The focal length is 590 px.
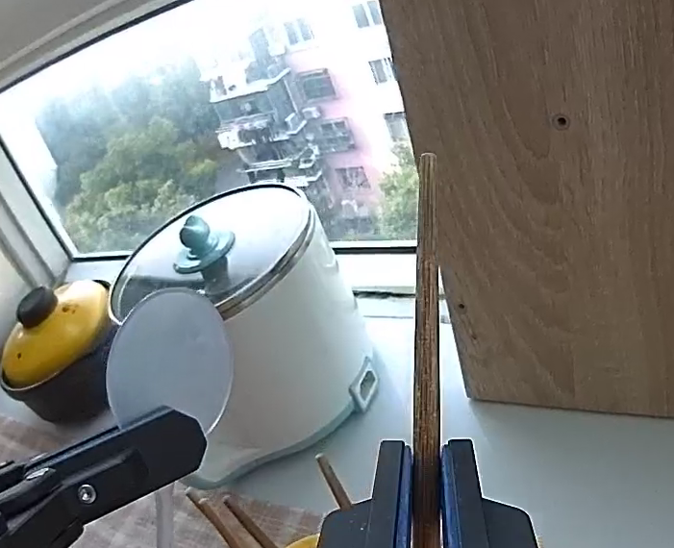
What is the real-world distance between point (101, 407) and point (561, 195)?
0.485 metres

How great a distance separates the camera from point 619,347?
33.3cm

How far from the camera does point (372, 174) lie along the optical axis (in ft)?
1.713

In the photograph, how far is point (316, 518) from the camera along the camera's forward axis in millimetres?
381

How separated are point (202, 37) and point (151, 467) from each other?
441 mm

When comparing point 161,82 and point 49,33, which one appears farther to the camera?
point 161,82

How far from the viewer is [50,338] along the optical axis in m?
0.533

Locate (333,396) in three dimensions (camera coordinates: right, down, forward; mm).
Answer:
(-4, 88, 423)

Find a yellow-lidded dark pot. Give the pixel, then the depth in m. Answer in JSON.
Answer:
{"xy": [58, 359], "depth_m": 0.523}

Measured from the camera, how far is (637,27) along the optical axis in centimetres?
23.6

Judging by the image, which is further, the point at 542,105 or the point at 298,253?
the point at 298,253

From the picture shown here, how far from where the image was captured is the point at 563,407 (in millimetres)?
380

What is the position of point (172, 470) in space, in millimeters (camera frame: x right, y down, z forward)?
(-47, 53, 153)

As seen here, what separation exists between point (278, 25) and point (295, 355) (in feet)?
0.873

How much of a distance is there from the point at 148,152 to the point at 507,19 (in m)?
0.464

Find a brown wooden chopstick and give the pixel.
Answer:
(425, 291)

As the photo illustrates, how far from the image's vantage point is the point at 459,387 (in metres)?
0.434

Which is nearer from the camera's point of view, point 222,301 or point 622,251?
point 622,251

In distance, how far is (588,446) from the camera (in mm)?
351
